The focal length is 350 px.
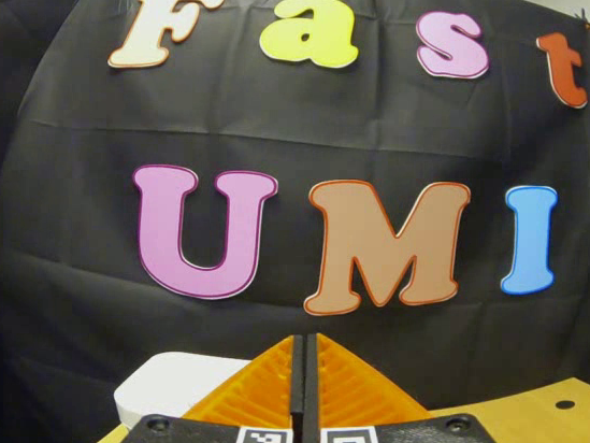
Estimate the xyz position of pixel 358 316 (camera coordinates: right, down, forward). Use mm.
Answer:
(122, 217, 645)

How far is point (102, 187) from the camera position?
2.114ft

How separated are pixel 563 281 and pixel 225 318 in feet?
2.513

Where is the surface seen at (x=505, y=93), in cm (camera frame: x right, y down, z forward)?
(47.8, -31.3, 60.9)

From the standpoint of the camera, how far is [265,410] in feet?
0.310

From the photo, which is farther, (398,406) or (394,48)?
(394,48)

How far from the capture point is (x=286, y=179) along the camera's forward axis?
63.8 cm

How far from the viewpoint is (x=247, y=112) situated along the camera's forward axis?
25.58 inches

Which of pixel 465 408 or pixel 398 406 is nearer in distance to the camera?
pixel 398 406

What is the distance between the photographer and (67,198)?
63.7 cm

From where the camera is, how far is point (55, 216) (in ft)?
2.078

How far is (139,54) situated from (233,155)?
39.8 centimetres

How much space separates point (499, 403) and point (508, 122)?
0.772 meters

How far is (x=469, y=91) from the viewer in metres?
0.624

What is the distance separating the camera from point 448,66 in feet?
2.057

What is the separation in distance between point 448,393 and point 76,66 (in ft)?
4.224

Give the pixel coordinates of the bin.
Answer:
(172, 384)
